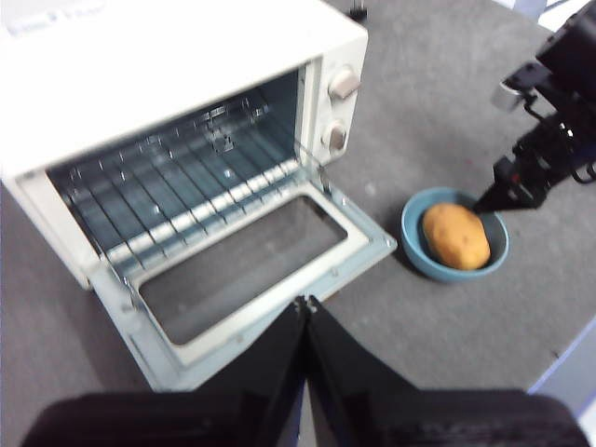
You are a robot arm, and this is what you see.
The potato should sit in the middle of the final image. Adding canvas is not allowed, only trimming: which side, left or right? -> Left.
Would pulling the potato to the right bring it closer to the centre of the photo? -> No.
